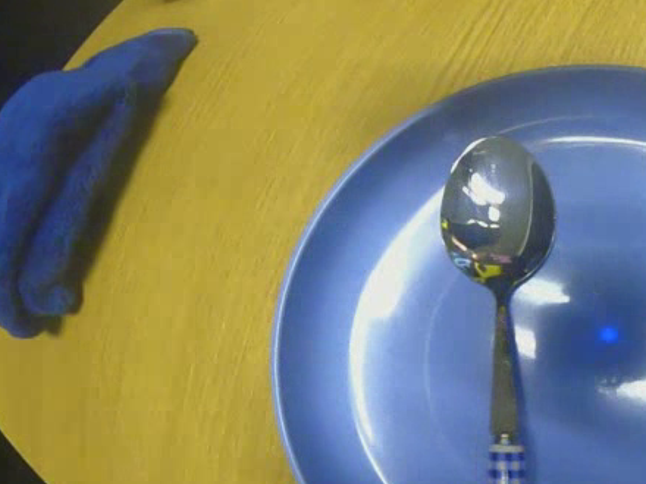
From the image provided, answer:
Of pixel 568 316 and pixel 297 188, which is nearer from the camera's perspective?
pixel 568 316

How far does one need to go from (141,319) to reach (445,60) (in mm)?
192

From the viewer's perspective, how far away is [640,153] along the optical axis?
0.433ft

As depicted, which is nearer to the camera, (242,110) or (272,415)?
(272,415)

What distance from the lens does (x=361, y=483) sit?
136 millimetres

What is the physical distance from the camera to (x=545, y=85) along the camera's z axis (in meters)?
0.137

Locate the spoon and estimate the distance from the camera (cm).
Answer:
[498,217], 13.8 cm

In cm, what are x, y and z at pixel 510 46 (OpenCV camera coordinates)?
(6.5, -9.8, 17.7)

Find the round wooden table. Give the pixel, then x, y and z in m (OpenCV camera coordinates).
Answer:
(266, 88), at (-0.035, -0.088, 0.232)

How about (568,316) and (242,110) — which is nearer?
(568,316)

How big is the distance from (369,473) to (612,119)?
0.515 ft

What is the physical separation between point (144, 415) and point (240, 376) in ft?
0.242

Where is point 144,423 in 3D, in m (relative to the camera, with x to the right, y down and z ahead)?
(-0.099, 0.094, 0.223)

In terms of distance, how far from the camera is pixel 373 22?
0.215 metres

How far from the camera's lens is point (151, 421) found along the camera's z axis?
22.0 centimetres

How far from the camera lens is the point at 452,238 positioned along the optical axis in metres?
0.145

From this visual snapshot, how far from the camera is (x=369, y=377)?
0.494 ft

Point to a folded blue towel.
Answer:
[53, 176]

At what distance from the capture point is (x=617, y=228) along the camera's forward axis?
0.131 metres

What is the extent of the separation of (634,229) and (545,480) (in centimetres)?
9.8
